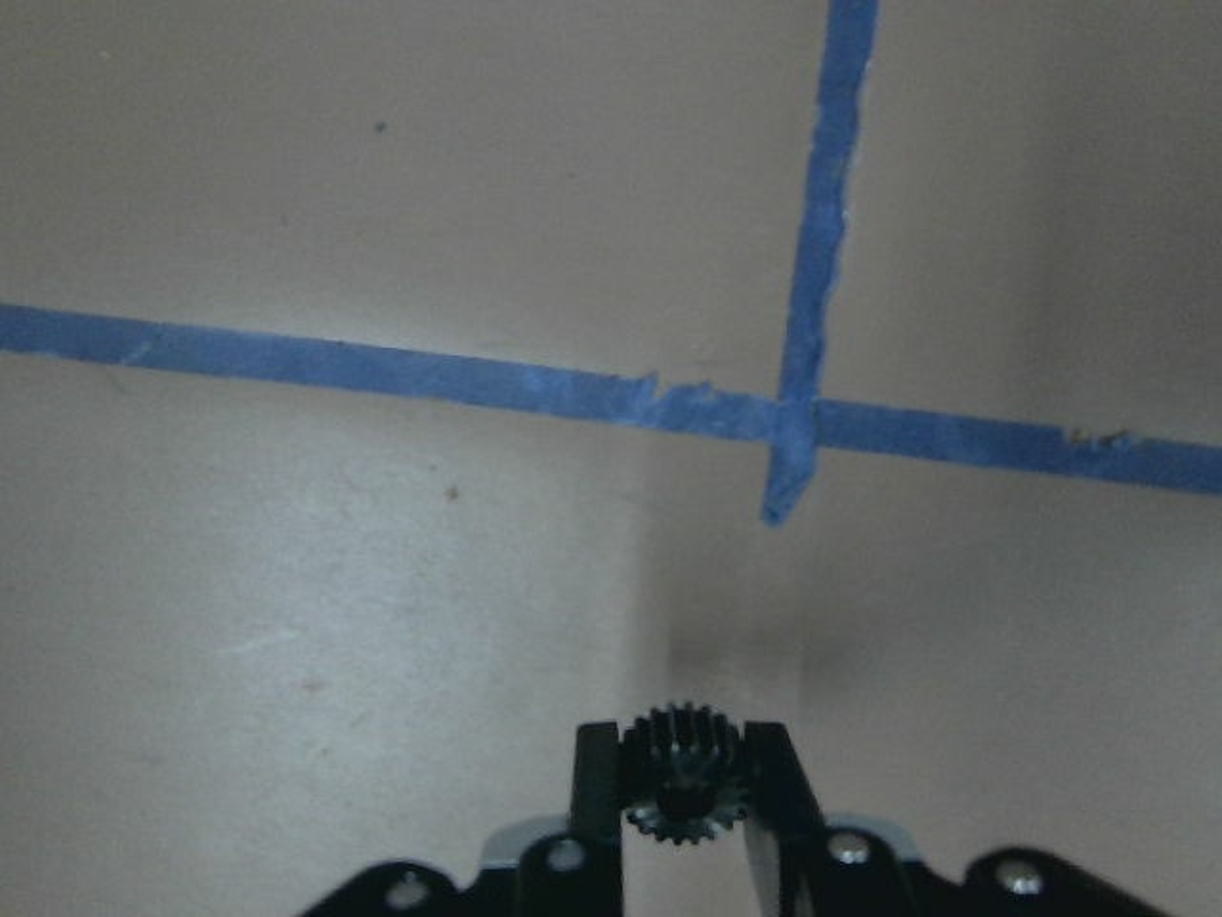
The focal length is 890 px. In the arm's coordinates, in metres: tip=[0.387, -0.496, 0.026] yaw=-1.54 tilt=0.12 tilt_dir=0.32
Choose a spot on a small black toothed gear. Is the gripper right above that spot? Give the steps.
Small black toothed gear: at (684, 788)
Where the gripper would land: (680, 778)
Error right in the picture: about 0.000 m
Error up in the picture: about 0.002 m
Picture right, in the arm's axes = (cos(yaw), sin(yaw)) = (cos(-1.54), sin(-1.54)) = (0.031, -1.000)
Picture up, in the arm's axes = (-sin(yaw), cos(yaw)) = (1.000, 0.031)
Move = error right * picture right + error up * picture up = 0.000 * (0.031, -1.000) + 0.002 * (1.000, 0.031) = (0.002, 0.000) m
Target = tip + move = (0.387, -0.496) + (0.002, 0.000) = (0.389, -0.496) m
Distance to move = sqrt(0.002^2 + 0.000^2) = 0.002 m
Lined up (within 0.02 m)? 0.002 < 0.02, so yes
